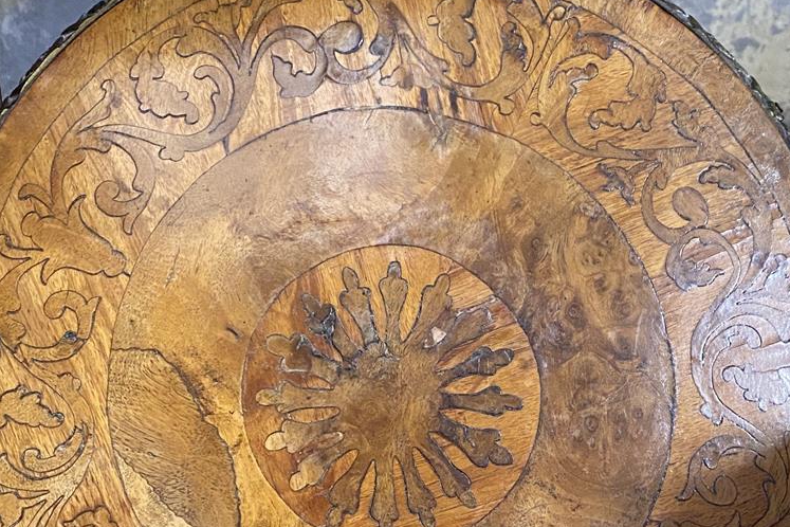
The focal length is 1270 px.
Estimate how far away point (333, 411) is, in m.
0.510
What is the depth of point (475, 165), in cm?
50.1
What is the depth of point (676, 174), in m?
0.494
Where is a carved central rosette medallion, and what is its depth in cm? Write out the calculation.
Location: (390, 396)
Edges: (316, 266), (462, 526)
Apparent span = √((462 - 316)² + (526 - 266)²) = 298 px
Physical span ≈ 12.0 cm
Depth = focal length × physical span / apparent span = 1270 × 12.0 / 298 = 51.1 cm
